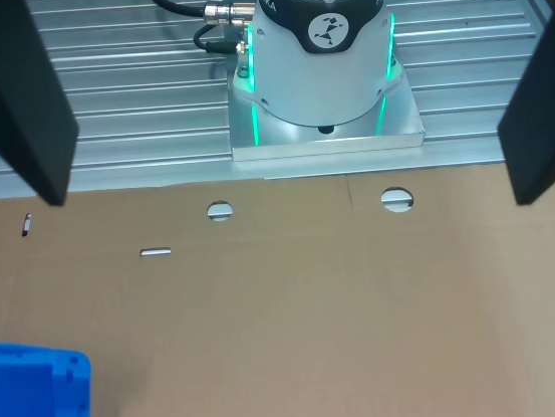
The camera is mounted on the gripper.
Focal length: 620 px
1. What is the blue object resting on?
A brown cardboard-like sheet
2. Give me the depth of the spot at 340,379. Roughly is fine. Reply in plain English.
Roughly 49 cm from the viewpoint.
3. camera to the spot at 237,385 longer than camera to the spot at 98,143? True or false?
false
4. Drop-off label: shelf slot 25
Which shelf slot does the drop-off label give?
The label gives shelf slot 25.
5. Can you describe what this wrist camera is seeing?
A brown sheet that looks like cardboard, with a few holes and slots cut in it, lies in front of a ribbed silver metal surface. A white and black machine base with glowing green strips and cables stands on the metal, and part of a blue plastic object shows at the lower left. Two dark gripper fingers reach in from the sides.
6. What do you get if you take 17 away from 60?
Forty-three
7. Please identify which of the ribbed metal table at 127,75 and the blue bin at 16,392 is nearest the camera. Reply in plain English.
Looks like the blue bin.
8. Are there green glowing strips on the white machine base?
Yes, green strips glow on both sides of it.
